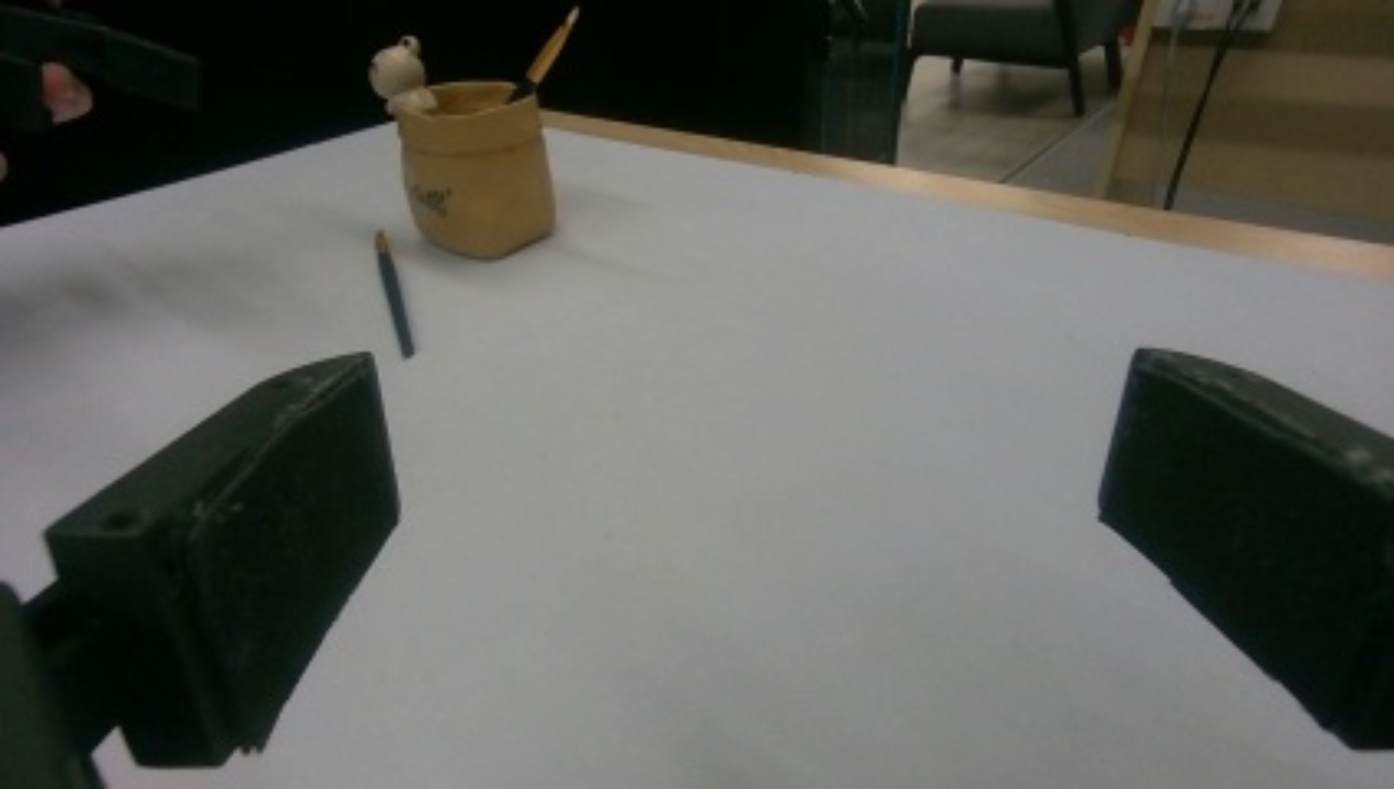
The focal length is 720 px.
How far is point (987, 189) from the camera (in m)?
0.491
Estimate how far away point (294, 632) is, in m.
0.069
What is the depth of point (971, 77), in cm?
371.1
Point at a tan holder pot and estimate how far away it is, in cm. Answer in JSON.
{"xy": [478, 175], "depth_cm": 36.4}
